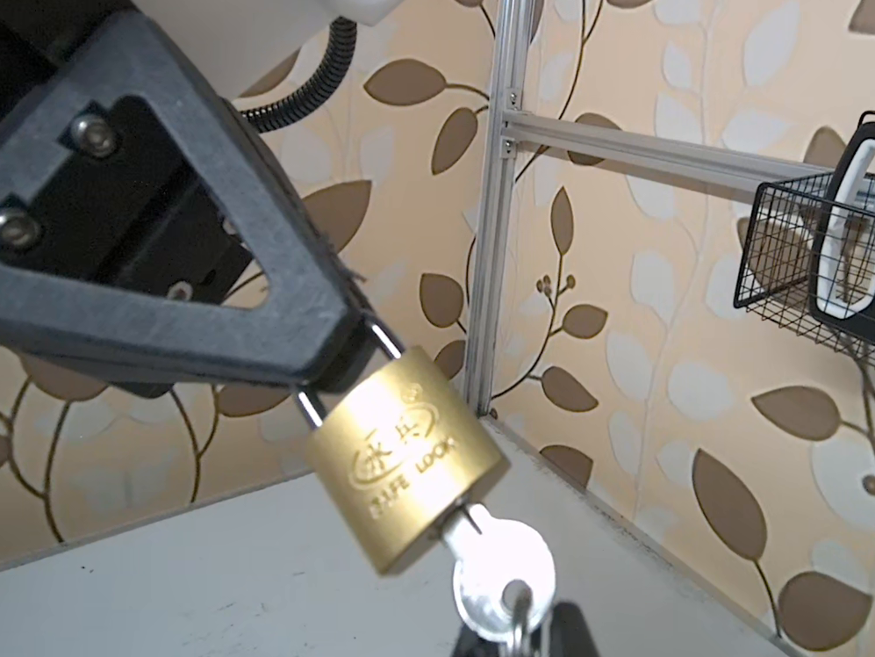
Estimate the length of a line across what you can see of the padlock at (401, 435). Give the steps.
Physical span ≈ 2.4 cm
Edges: (327, 490), (458, 395)
Span in the image = √((458 - 327)² + (490 - 395)²) = 162 px
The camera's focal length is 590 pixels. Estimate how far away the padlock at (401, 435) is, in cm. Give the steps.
Depth = focal length × physical span / span in the image = 590 × 2.4 / 162 = 8.7 cm
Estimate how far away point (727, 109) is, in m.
0.605
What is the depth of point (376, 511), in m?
0.087
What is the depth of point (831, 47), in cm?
52.5
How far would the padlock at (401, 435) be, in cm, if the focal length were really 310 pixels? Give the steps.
Depth = focal length × physical span / span in the image = 310 × 2.4 / 162 = 4.6 cm
